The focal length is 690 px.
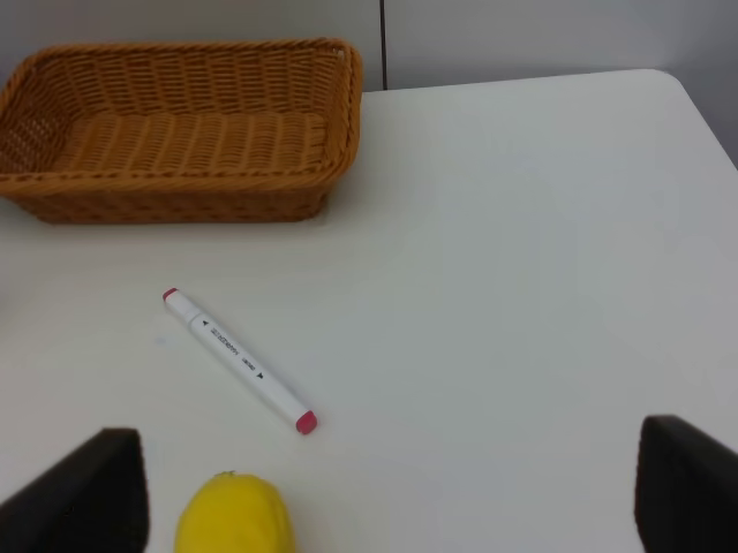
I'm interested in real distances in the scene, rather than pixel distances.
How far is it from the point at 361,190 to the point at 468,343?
0.171 m

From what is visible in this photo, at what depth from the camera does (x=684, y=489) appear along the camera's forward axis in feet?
0.337

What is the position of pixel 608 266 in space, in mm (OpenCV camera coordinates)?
(170, -10, 494)

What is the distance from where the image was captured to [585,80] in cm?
64.5

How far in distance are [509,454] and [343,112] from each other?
28.8 centimetres

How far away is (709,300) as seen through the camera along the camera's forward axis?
1.540 feet

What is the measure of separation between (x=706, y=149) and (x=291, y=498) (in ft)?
1.417

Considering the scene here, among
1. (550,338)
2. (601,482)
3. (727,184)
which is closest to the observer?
(601,482)

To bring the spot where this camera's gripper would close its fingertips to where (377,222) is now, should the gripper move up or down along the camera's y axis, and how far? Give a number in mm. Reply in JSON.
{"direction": "up", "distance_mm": 76}

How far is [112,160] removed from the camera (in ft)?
1.959

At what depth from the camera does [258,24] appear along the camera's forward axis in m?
0.630

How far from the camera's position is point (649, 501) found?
0.374 ft

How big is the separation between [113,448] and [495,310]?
387 millimetres

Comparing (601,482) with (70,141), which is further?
(70,141)

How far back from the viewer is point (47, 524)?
88 mm

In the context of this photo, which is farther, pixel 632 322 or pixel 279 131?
pixel 279 131

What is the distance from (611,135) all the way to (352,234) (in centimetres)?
24.2

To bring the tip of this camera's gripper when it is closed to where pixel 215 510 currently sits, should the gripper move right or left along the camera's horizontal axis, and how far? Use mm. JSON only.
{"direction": "left", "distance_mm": 78}

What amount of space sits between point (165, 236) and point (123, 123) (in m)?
0.157

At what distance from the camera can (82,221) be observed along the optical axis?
0.538 m

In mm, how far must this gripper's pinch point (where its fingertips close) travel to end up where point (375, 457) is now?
296

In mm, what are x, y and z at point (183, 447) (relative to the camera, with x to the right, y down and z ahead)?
(-109, 99, 417)

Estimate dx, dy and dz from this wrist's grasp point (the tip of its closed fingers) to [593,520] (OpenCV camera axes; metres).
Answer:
(0.117, 0.098, 0.257)

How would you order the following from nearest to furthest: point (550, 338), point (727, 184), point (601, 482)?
point (601, 482)
point (550, 338)
point (727, 184)

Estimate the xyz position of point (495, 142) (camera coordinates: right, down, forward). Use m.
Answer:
(0.109, -0.118, 0.592)

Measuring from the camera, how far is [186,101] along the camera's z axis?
62.4cm

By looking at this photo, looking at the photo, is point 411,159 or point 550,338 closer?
point 550,338
